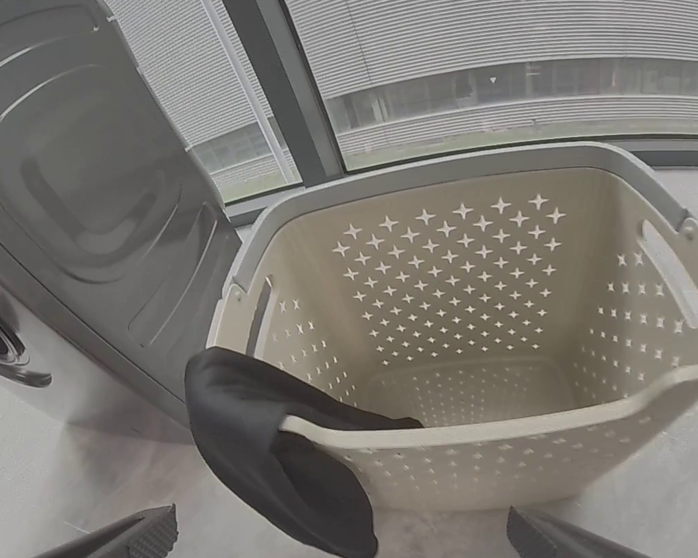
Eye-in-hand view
What distance separates the point at (414, 556) from the camera? Answer in m. Digits only.
0.376
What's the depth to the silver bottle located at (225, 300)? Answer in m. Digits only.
Not in view.
Does this frame include the garment?
Yes.
